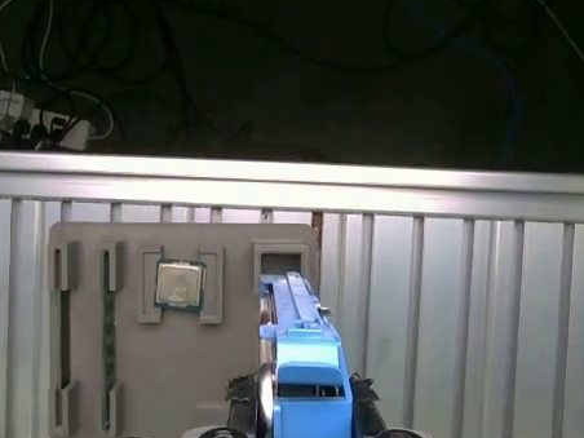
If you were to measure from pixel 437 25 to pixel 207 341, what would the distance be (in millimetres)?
1068

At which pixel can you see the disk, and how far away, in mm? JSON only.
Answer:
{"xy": [291, 296], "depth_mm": 200}

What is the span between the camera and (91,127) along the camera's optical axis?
1.188m

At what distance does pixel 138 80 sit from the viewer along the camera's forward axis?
1190 mm

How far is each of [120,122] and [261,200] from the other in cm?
91.1

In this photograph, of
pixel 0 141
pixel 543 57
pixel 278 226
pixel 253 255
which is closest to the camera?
pixel 253 255

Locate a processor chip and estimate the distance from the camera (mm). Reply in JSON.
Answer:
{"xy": [178, 283], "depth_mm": 378}

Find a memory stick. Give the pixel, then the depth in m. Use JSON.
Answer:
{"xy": [107, 339], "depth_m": 0.372}

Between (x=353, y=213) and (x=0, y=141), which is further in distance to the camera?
(x=0, y=141)

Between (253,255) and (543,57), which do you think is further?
(543,57)

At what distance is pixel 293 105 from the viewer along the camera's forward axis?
47.53 inches

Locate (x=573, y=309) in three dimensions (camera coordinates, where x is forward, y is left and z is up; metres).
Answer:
(0.415, -0.220, -0.071)

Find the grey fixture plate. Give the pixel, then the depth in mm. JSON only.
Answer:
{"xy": [184, 345], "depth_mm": 392}

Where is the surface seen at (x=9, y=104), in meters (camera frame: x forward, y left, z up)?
(1.139, 0.658, 0.268)

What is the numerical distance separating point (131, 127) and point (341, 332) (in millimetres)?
949

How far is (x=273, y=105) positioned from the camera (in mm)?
1205

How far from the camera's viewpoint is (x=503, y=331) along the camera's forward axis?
413mm

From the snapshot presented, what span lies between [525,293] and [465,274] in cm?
4.9

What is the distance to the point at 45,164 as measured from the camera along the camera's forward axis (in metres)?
0.388

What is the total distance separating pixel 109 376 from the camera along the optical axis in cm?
37.4

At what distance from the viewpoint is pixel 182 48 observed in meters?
1.188
